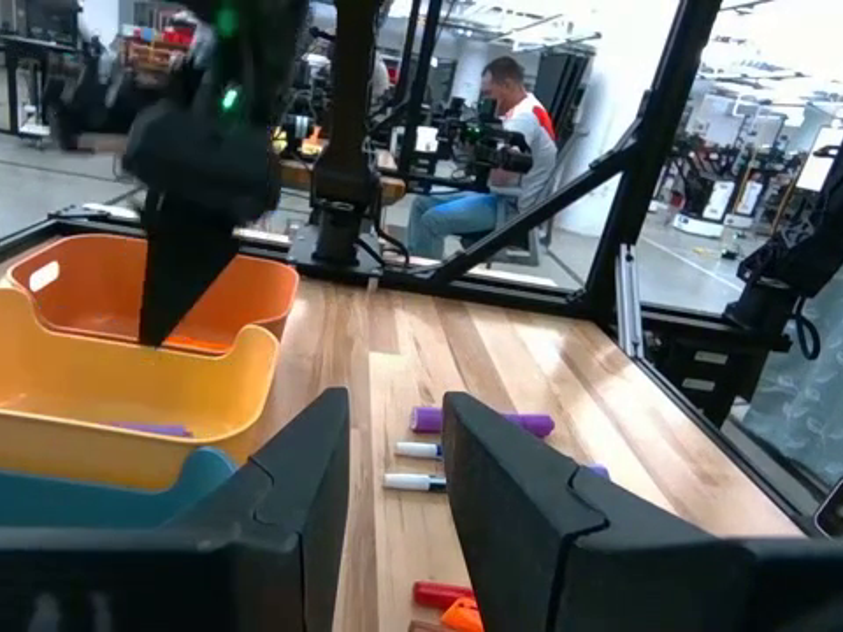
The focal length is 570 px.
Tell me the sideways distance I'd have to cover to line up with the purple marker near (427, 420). 47 mm to the right to line up with the purple marker near (427, 420).
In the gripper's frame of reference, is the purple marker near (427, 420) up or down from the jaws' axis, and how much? I'd say 180 mm down.
